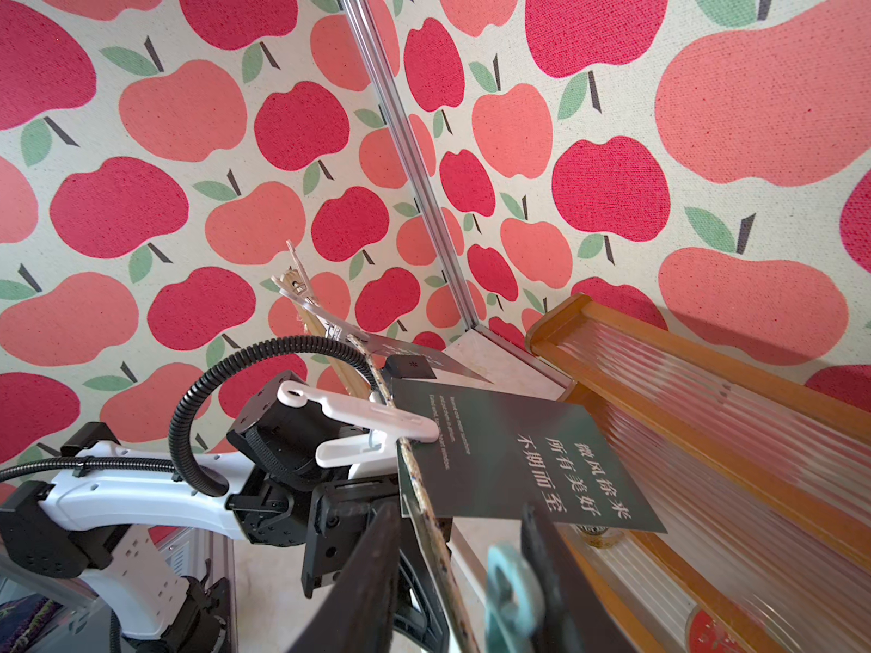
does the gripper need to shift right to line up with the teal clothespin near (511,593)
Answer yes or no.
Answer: yes
